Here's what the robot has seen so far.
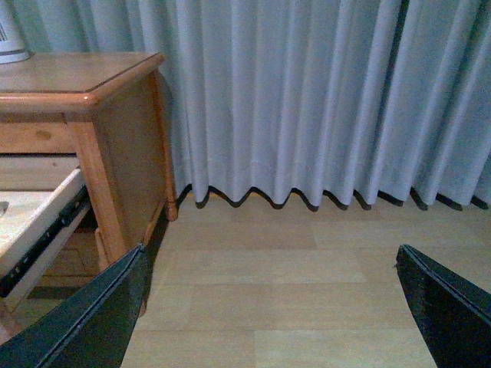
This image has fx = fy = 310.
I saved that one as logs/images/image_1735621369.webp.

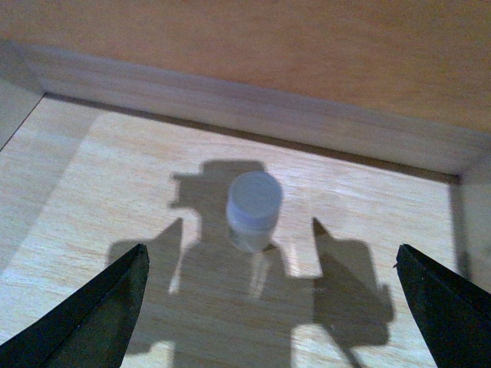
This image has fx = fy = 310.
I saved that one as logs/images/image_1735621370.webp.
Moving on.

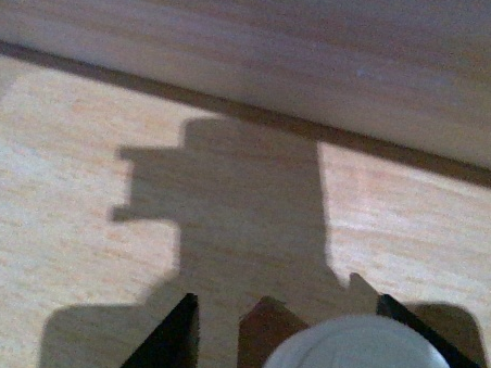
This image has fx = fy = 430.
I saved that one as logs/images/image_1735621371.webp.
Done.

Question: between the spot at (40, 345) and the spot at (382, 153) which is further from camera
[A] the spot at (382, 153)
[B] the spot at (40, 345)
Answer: [A] the spot at (382, 153)

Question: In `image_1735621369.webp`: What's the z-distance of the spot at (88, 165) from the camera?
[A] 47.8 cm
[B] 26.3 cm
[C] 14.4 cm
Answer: [A] 47.8 cm

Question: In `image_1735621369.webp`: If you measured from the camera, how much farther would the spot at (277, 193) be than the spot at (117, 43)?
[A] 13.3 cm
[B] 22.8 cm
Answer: [B] 22.8 cm

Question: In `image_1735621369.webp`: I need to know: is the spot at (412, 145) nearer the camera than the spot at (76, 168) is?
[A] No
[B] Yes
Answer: [A] No

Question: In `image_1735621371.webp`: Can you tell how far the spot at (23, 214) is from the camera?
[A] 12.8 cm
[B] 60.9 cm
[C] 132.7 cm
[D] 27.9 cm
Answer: [A] 12.8 cm

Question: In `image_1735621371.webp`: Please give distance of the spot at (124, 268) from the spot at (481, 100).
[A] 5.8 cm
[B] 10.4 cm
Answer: [B] 10.4 cm

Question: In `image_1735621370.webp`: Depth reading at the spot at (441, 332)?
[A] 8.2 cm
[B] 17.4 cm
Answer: [A] 8.2 cm

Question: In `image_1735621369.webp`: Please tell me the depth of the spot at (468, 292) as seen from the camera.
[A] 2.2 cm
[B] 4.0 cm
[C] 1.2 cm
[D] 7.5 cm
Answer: [D] 7.5 cm

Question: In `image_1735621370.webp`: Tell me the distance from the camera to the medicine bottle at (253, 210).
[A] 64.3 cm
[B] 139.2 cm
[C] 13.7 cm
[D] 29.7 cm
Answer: [C] 13.7 cm

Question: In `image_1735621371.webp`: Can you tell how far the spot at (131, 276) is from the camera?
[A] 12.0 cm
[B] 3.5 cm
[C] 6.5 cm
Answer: [A] 12.0 cm

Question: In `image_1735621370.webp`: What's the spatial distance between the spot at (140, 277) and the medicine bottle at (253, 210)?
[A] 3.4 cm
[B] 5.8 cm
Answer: [B] 5.8 cm

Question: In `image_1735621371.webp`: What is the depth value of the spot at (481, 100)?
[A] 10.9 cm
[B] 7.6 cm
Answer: [A] 10.9 cm

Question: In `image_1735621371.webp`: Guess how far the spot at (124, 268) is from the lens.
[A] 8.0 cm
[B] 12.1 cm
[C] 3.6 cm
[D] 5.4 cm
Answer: [B] 12.1 cm

